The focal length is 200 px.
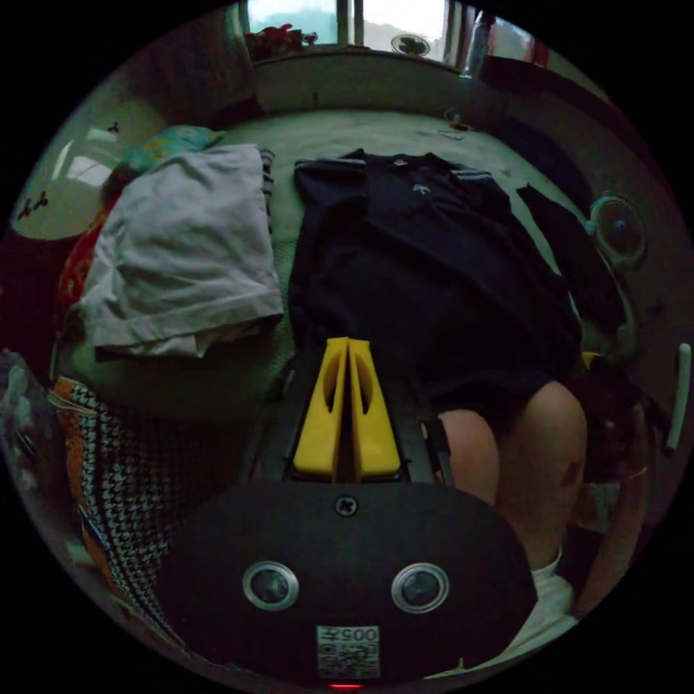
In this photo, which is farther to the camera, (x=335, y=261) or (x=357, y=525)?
(x=335, y=261)

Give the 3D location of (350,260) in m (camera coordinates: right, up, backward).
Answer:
(0.003, 0.146, -0.303)

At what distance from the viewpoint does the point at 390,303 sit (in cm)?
29.6

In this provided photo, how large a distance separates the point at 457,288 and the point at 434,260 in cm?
6.1

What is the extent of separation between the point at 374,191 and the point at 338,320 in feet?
1.010

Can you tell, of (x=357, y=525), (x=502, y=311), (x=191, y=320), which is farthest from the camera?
(x=502, y=311)

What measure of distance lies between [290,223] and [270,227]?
0.039 meters

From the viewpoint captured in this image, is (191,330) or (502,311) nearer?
(191,330)

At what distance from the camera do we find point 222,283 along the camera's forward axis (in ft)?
0.746

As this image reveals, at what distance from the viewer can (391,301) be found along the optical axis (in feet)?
0.971

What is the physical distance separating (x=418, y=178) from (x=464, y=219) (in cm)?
16.8

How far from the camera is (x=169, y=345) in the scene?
20.3 centimetres

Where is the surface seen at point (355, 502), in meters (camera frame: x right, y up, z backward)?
(0.002, -0.041, -0.047)

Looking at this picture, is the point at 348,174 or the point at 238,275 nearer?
the point at 238,275

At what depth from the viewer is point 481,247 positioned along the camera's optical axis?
0.315m

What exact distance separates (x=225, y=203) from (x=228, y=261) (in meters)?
0.099

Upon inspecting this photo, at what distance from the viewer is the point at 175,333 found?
0.677 ft

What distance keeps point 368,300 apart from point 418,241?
0.150 m

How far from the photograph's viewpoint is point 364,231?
316 mm

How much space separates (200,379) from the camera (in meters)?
0.275

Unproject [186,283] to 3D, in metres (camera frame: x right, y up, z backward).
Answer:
(-0.216, 0.092, -0.207)

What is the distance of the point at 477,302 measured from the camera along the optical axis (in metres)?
0.289

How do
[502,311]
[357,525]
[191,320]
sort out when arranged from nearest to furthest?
[357,525] < [191,320] < [502,311]
